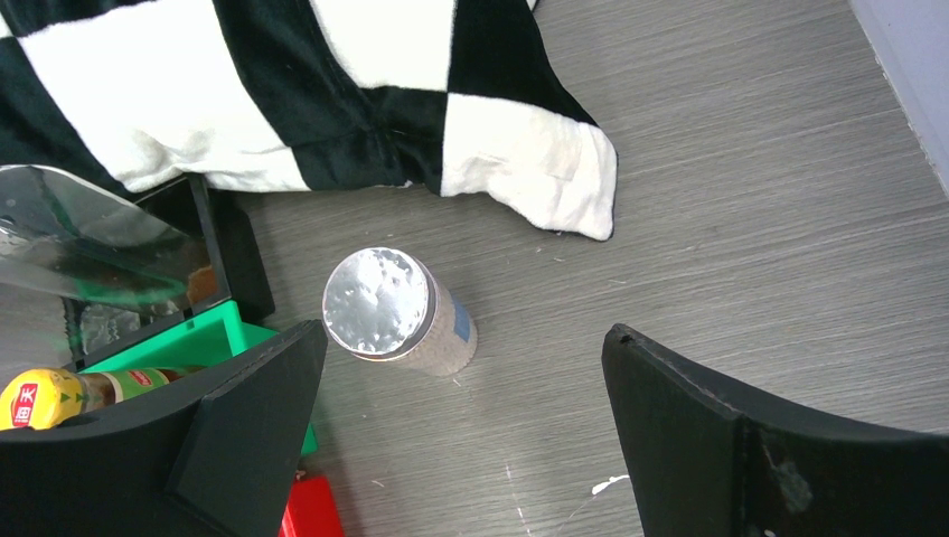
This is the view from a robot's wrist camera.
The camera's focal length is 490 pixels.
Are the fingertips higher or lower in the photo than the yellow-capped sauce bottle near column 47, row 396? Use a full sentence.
The fingertips are higher in the photo.
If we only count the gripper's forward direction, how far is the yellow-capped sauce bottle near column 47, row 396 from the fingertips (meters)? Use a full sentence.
Only counting the approach direction, the yellow-capped sauce bottle near column 47, row 396 is forward of the fingertip plane by 0.012 m.
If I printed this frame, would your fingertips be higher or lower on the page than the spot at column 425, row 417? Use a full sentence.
In the frame, the fingertips appear higher than the spot at column 425, row 417.
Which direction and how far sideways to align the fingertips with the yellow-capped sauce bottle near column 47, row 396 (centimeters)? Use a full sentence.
I need to move sideways to line up with the yellow-capped sauce bottle near column 47, row 396, and the move is 18.1 cm left.
